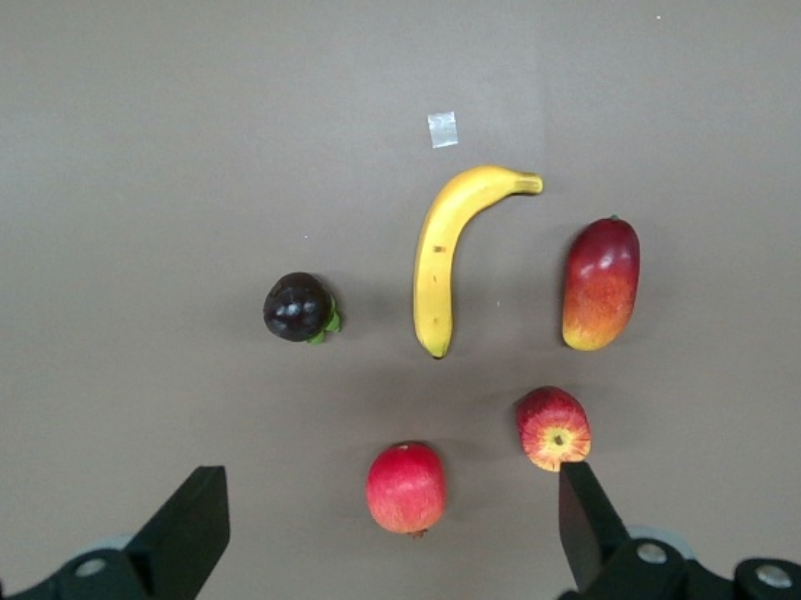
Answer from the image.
Operator: In a NumPy image array indexed as img[row, col] with row 0 at the top, is the row index of the apple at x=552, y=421 smaller than that of the banana?
Robot: No.
Operator: Suppose the picture is rotated 270 degrees clockwise. Is the apple then in the bottom or top half?
Robot: Top.
